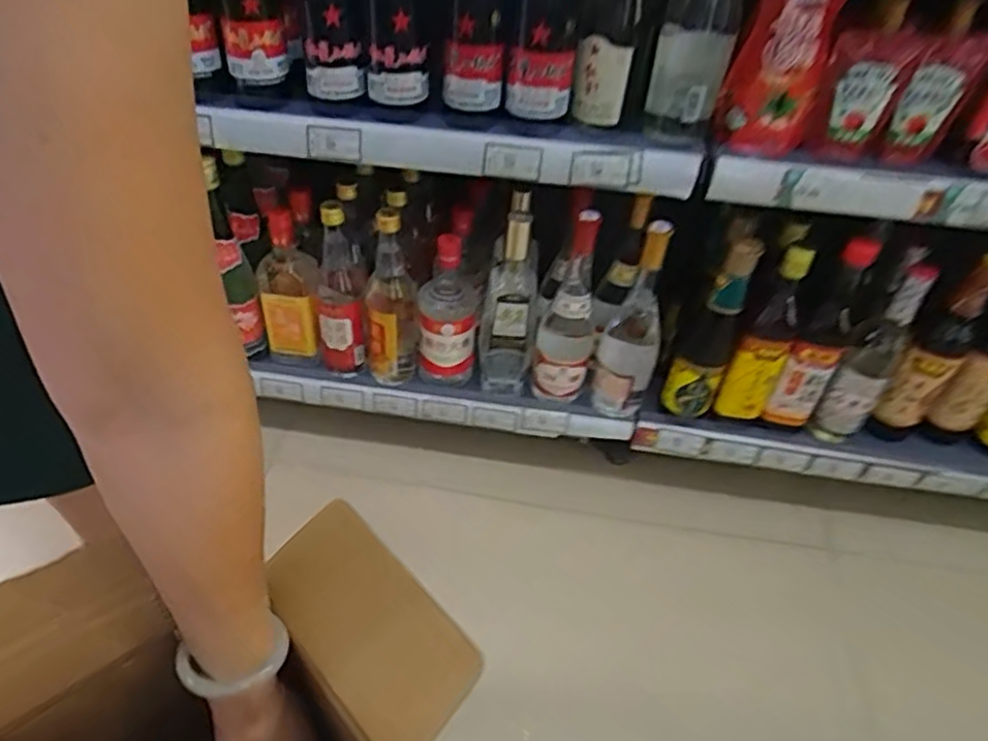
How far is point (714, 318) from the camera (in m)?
0.798
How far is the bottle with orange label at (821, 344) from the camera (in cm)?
80.9
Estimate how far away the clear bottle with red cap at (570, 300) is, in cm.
86.0
